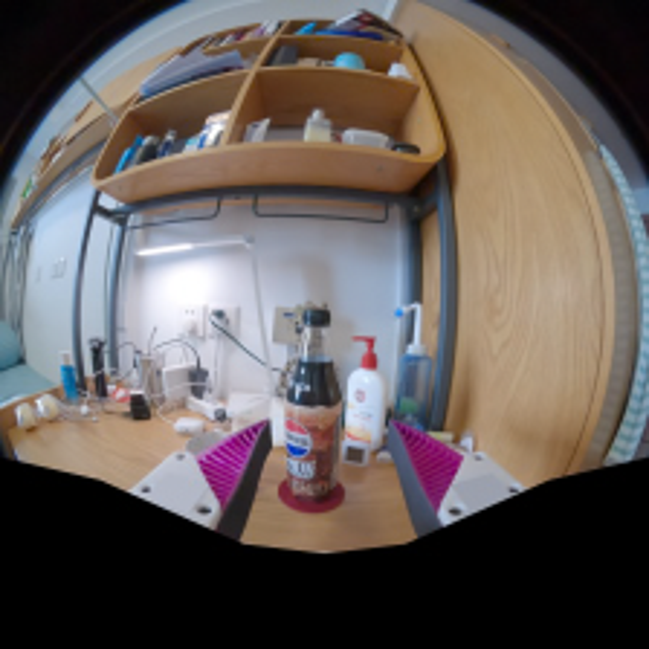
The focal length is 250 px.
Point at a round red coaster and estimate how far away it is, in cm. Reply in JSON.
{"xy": [337, 496], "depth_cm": 27.8}
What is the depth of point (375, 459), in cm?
37.8
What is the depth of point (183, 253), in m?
0.61
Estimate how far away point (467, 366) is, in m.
0.41
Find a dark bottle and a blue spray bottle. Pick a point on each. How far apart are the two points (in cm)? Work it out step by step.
Dark bottle: at (314, 401), depth ≈ 23.9 cm
Blue spray bottle: at (415, 366), depth ≈ 48.1 cm
Difference across the image ≈ 19.1 cm
Depth difference = 48.1 − 23.9 = 24.2 cm
Total distance = √(difference across the image² + depth difference²) = √(19.1² + 24.2²) = 30.8 cm
